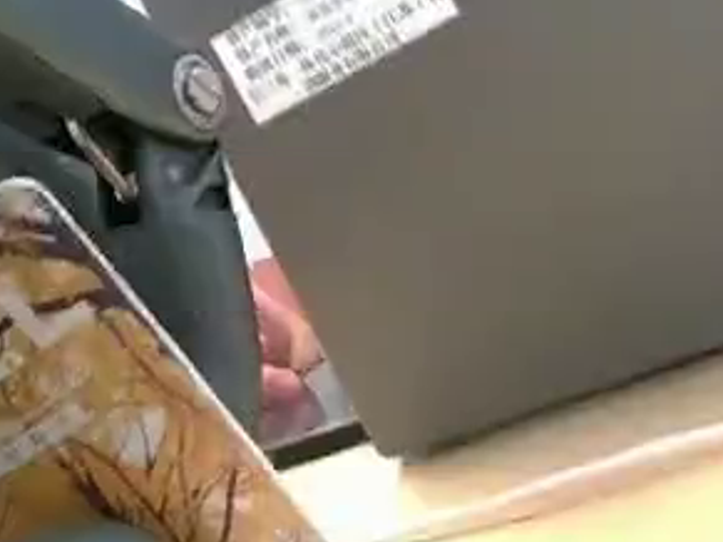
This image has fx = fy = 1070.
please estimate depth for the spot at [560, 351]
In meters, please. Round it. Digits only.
0.30
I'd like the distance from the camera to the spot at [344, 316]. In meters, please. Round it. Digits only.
0.31
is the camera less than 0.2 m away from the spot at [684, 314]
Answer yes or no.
no
